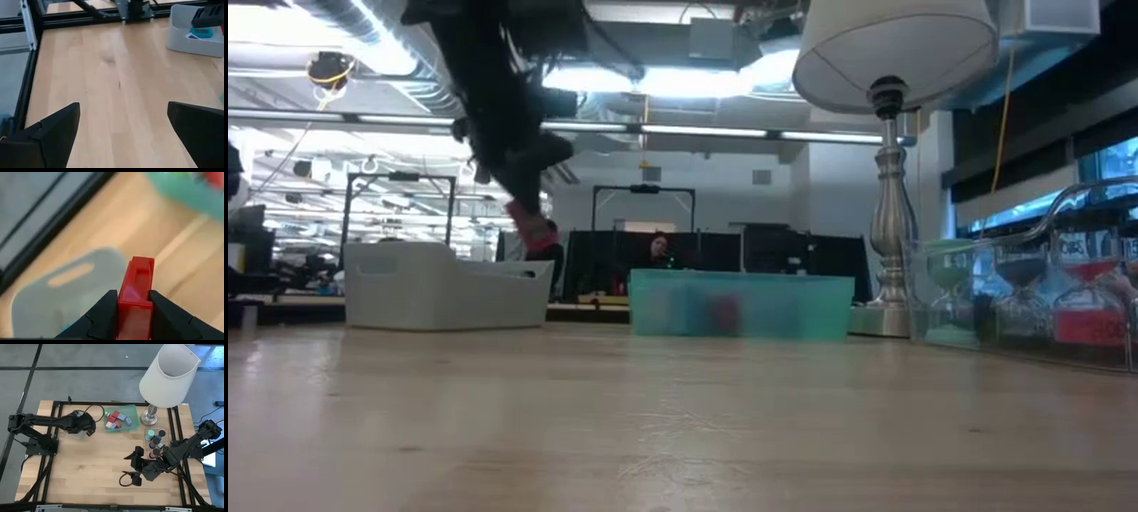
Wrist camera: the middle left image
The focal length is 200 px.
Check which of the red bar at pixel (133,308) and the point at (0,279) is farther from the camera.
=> point at (0,279)
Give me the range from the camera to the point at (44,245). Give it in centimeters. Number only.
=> 33.2
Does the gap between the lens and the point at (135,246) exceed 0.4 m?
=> Nope
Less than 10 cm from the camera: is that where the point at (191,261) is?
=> Nope
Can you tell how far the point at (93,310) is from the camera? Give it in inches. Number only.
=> 3.1
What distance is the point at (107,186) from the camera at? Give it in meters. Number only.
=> 0.323
